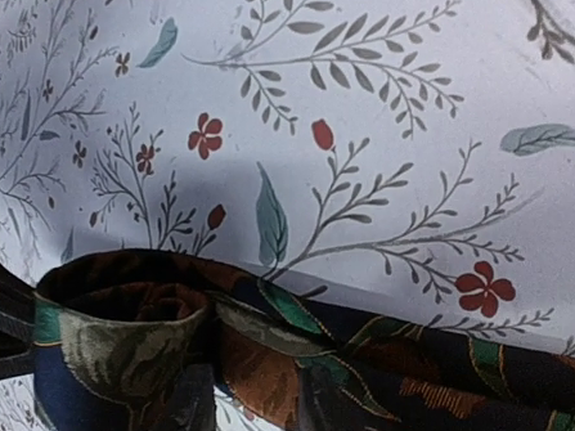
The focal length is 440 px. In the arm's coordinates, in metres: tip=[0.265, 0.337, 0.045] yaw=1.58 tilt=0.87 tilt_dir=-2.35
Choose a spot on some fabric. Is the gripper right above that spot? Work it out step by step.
Fabric: pixel (535, 403)
Spot straight below the gripper: (324, 347)
Offset right in the picture ≈ 0.060 m
Offset up in the picture ≈ -0.012 m
Picture right, in the arm's axes = (cos(yaw), sin(yaw)) = (cos(1.58), sin(1.58)) = (-0.009, 1.000)
Picture up, in the arm's axes = (-sin(yaw), cos(yaw)) = (-1.000, -0.009)
Move = offset right · picture right + offset up · picture up = 0.060 · (-0.009, 1.000) + (-0.012) · (-1.000, -0.009) = (0.011, 0.060) m
New position = tip + move = (0.265, 0.337) + (0.011, 0.060) = (0.276, 0.397) m
Distance to move = √(0.011² + 0.060²) = 0.061 m
Lined up (within 0.02 m)? 0.061 ≥ 0.02, so no
